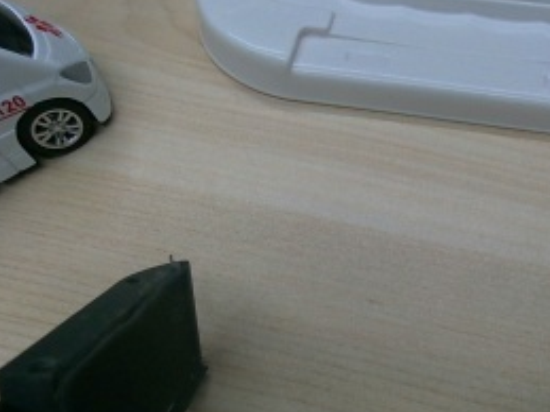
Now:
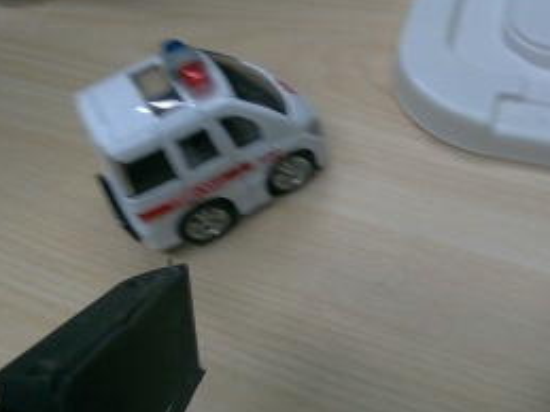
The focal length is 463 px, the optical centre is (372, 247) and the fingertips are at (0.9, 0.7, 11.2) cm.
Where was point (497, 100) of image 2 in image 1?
[299, 36]
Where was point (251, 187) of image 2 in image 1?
out of view
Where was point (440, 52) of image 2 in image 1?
out of view
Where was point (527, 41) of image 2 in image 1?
out of view
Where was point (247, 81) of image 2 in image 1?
out of view
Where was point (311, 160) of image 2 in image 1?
[84, 113]
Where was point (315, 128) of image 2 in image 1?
[82, 74]
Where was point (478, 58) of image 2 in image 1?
out of view
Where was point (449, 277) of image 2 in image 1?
[241, 236]
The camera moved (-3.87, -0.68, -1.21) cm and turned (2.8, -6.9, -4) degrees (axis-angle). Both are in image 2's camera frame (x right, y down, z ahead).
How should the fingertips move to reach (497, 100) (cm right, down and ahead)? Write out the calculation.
Match in image 1: (299, 36)
Lens distortion: small
With the camera's turn undone = (299, 36) rotated by (-2.8, 6.9, 4) degrees = (370, 62)
Shift in x = 370 - 497 = -127 px
Pixels from centre = 370 - 372 = -2 px
Depth = (focal length * move right - pixels from centre * move ahead) / shift = (463 * (-3.87) - (-2) * (-1.21)) / (-127) = (-1791.81 - 2.42) / (-127) = -1794.23 / (-127) = 14.1 cm
Right of the camera = (x - centre x) * depth / focal length = (497 - 372) * 14.1 / 463 = 3.8 cm
Down from the camera = (y - centre y) * depth / focal length = (100 - 247) * 14.1 / 463 = -4.5 cm
From the fingertips = (right, down, depth) - fingertips = (3.8, -4.5, 14.1) - (0.9, 0.7, 11.2) = (2.9, -5.2, 2.9) cm
Between the fingers? no
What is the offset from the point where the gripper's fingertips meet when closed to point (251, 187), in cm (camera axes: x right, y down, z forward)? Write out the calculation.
Match in image 1: out of view, so can't triangulate
Estimated depth: about 13.2 cm
Right of the camera = (x - centre x) * depth / focal length = (251 - 372) * 13.2 / 463 = -3.4 cm
Down from the camera = (y - centre y) * depth / focal length = (187 - 247) * 13.2 / 463 = -1.7 cm
From the fingertips = (right, down, depth) - fingertips = (-3.4, -1.7, 13.2) - (0.9, 0.7, 11.2) = (-4.3, -2.4, 2.0) cm
Between the fingers? no
